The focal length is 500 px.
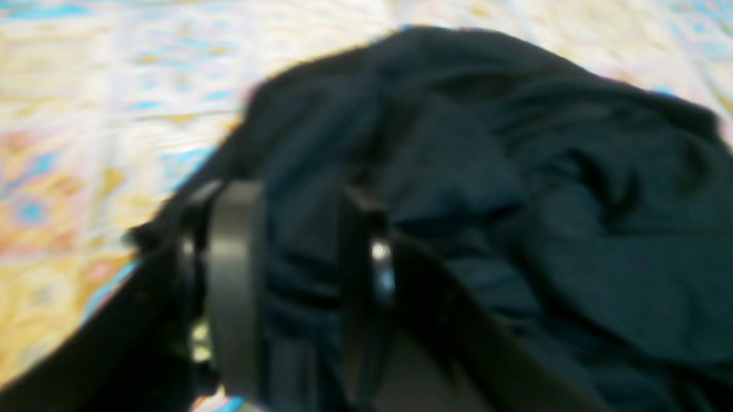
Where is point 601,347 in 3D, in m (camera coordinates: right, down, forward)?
(0.089, 0.055, 0.202)

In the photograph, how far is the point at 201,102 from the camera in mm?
283

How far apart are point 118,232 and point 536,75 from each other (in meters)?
0.21

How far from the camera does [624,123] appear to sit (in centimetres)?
23.4

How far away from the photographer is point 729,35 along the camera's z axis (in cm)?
37.0

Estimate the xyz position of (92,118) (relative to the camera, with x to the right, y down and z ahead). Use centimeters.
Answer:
(-15.5, -5.0, 26.6)

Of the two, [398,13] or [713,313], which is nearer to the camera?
[713,313]

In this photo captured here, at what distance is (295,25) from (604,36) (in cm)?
19.8

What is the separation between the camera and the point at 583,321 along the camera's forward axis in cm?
19.9

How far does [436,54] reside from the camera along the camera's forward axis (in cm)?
25.3

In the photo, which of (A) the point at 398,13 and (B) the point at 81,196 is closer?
(B) the point at 81,196

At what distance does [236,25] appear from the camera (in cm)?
32.1

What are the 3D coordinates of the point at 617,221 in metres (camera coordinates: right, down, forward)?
(0.097, 0.007, 0.213)

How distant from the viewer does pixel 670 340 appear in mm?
201

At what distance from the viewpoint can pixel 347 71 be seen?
0.769 ft

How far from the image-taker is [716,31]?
0.37 metres

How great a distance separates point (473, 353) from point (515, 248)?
14.4 cm

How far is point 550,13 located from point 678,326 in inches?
9.22

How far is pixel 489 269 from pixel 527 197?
0.03 meters

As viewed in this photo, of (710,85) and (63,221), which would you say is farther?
(710,85)

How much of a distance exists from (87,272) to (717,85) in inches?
14.77
